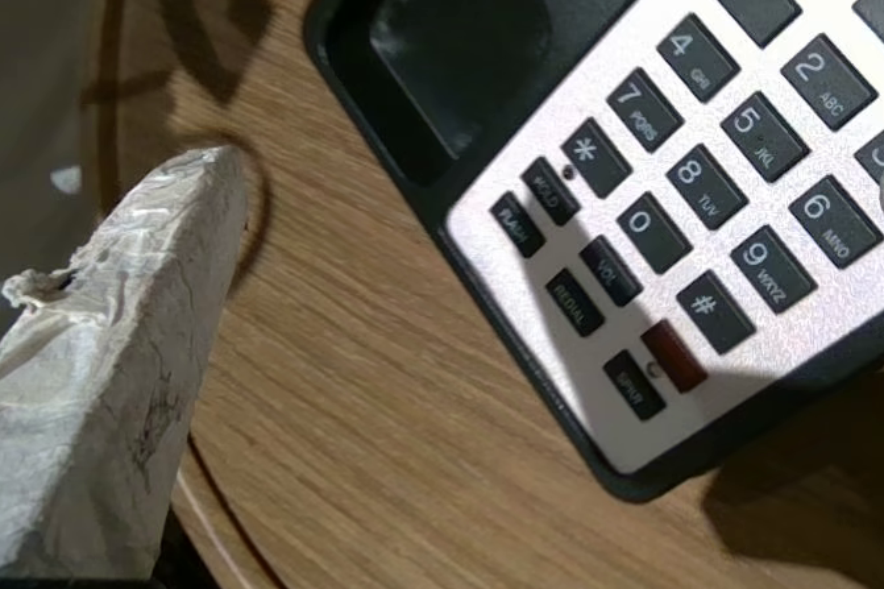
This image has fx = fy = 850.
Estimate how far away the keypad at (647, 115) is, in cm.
17.2
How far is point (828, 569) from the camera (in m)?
0.195
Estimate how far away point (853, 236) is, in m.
0.147
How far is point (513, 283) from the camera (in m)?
0.197
